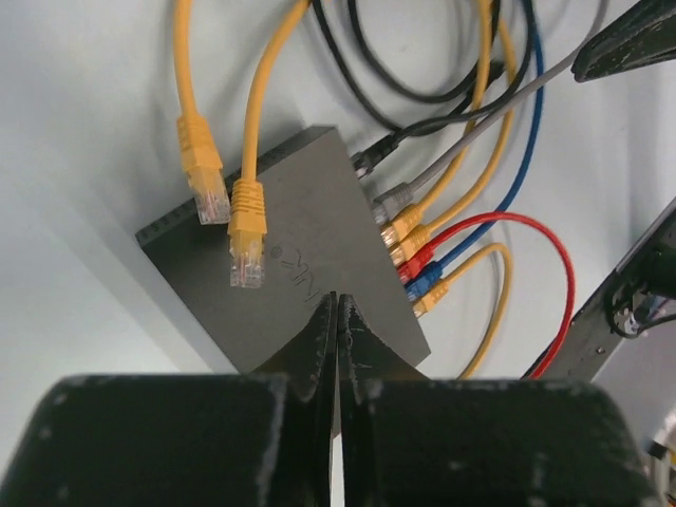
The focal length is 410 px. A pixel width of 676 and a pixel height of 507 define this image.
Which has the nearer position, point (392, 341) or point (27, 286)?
point (27, 286)

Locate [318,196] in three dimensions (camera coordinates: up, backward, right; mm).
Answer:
(28, -194, -11)

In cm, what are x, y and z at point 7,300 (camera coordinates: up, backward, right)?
(-1.7, -15.8, -12.9)

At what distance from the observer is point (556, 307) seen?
16.62 inches

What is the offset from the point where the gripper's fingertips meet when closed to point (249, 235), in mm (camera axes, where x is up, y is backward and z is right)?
(26, -9, -33)

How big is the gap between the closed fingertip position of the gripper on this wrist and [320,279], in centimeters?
5.7

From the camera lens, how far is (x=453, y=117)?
0.24 m

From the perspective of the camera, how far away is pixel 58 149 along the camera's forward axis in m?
0.15

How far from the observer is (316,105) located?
0.21m

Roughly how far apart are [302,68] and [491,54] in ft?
0.48

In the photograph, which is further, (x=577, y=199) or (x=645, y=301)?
(x=645, y=301)

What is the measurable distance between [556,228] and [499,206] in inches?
5.05

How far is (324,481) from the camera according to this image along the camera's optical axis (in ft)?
0.22

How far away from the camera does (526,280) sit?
0.38m

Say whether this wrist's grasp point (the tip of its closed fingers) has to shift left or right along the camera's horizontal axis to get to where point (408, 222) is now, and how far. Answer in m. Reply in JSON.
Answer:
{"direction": "right", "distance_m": 0.040}

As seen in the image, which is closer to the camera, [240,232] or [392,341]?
[240,232]

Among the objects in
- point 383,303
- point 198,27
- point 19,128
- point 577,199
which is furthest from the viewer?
point 577,199

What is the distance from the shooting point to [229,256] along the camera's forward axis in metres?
0.18

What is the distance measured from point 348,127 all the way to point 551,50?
20.3 cm

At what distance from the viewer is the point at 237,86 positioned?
0.614 feet

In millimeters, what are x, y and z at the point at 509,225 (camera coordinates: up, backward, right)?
(26, -339, 138)

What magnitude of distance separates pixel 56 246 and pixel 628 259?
566 millimetres

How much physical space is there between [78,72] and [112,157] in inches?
1.27

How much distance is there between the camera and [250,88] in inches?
7.52

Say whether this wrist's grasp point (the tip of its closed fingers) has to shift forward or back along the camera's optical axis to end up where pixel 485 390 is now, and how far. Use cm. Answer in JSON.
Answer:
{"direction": "back", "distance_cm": 11.5}

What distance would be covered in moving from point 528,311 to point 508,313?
0.03 m

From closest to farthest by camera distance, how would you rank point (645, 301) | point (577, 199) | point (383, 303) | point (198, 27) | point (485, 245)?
point (198, 27), point (383, 303), point (485, 245), point (577, 199), point (645, 301)
